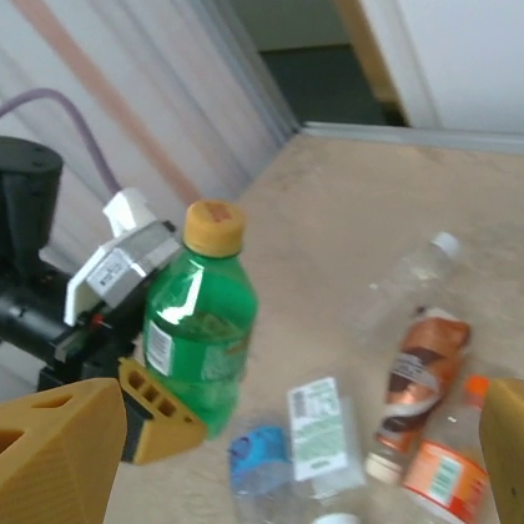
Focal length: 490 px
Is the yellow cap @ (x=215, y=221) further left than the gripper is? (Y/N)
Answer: Y.
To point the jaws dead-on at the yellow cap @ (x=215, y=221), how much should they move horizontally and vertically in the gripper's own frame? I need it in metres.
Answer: Left 0.044 m, down 0.036 m.
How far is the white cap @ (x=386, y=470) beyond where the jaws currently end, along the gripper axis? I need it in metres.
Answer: 0.217 m.
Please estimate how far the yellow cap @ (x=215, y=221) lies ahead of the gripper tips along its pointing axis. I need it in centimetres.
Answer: 14.9 cm.
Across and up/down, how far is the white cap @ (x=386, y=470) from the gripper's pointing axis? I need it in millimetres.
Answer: Right 73 mm, down 313 mm.
